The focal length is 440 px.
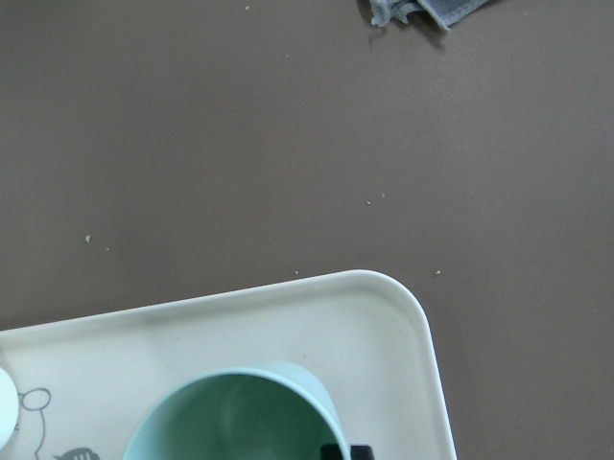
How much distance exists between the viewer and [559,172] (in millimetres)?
236

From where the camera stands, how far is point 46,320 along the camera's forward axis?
267 millimetres

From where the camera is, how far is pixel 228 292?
24.7 cm

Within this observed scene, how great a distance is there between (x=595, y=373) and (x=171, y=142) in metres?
0.264

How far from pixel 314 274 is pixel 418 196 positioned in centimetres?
7.2

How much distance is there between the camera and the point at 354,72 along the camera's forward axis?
0.868ft

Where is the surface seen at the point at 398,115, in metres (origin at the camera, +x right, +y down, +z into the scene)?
(0.052, -0.065, 0.256)

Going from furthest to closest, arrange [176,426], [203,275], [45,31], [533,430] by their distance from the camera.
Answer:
[45,31], [203,275], [533,430], [176,426]

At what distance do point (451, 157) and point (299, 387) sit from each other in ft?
0.482

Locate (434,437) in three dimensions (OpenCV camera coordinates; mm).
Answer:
(63, 104, 221)

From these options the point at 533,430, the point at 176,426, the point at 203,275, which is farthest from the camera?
the point at 203,275

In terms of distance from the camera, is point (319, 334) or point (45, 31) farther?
point (45, 31)

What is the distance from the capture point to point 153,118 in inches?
11.03

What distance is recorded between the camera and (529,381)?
0.221 metres

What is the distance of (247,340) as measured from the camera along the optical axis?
0.244 m

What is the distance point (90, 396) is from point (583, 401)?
0.858 feet

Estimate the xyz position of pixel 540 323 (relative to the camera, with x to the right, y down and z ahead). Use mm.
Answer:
(118, 48, 225)

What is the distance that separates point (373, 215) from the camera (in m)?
0.248

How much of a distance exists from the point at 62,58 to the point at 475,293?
0.302m

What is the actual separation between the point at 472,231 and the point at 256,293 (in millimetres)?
122

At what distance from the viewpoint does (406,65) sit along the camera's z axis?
0.260m

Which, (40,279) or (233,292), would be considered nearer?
(233,292)
